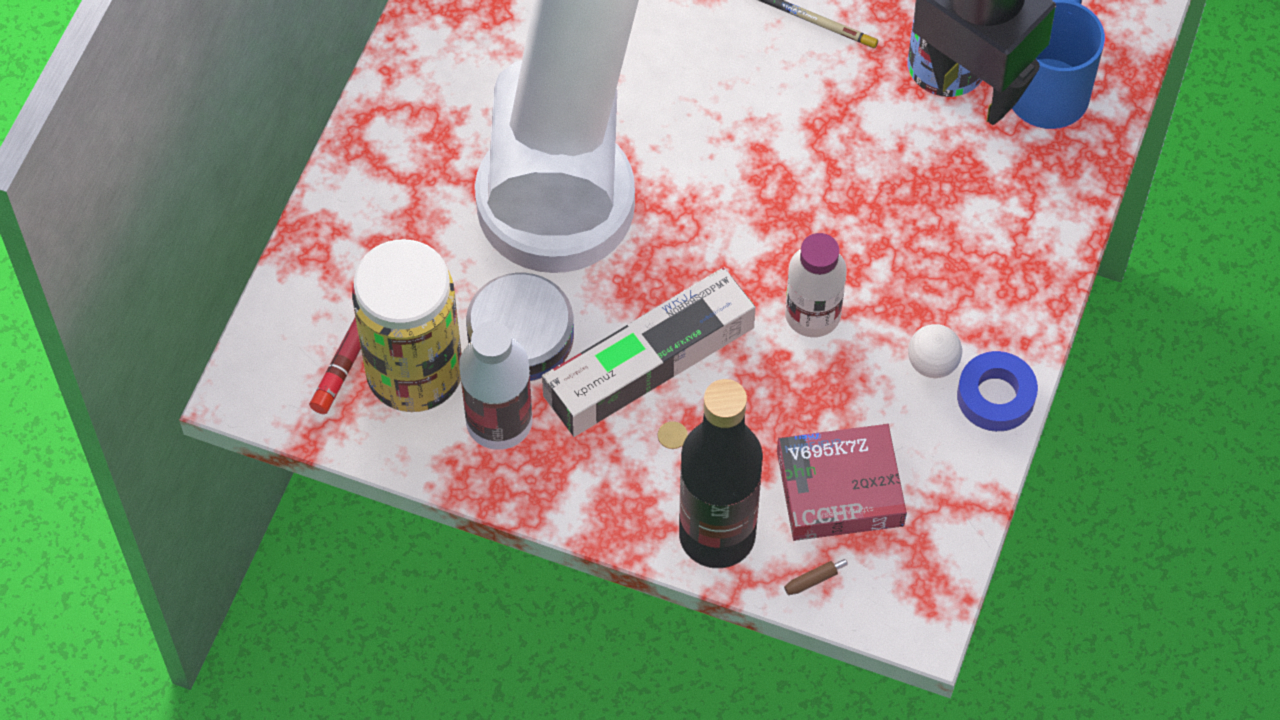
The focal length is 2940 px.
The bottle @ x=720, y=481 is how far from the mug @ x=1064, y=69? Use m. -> about 0.49 metres
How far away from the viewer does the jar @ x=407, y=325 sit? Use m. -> about 2.19 metres
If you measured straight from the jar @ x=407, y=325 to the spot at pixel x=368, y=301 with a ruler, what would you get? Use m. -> about 0.03 metres
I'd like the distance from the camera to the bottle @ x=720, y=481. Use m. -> about 2.13 metres
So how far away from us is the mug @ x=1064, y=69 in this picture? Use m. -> about 2.37 metres
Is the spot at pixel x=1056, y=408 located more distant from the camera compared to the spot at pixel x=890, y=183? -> yes
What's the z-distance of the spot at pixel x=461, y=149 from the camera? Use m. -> about 2.43 metres
